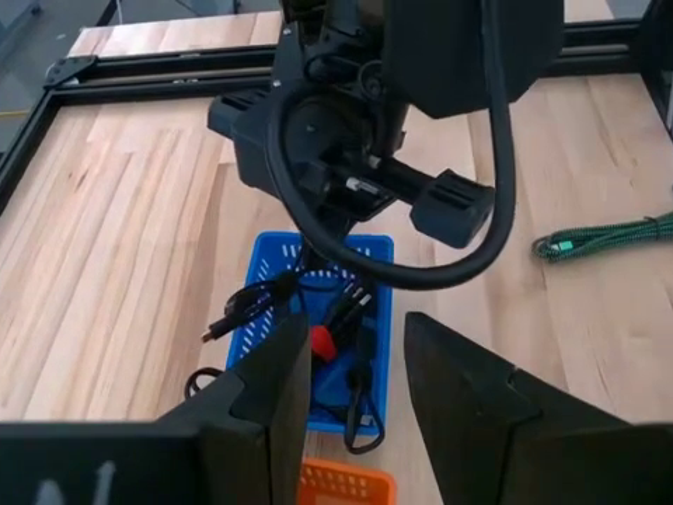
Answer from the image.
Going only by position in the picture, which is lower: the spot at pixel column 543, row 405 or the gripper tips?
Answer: The spot at pixel column 543, row 405 is lower in the picture.
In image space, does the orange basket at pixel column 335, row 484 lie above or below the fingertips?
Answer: The orange basket at pixel column 335, row 484 appears below the fingertips in the camera image.
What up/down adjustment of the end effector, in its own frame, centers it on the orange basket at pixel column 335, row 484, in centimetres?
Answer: Shift 18.6 centimetres down.
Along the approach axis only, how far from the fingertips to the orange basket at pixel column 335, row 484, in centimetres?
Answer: 13.1 centimetres more.
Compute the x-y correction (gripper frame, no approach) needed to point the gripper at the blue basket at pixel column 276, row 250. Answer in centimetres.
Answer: It's 4.7 centimetres left and 7.2 centimetres down in the gripper's frame.
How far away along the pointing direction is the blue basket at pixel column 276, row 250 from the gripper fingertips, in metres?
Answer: Approx. 0.271 metres.
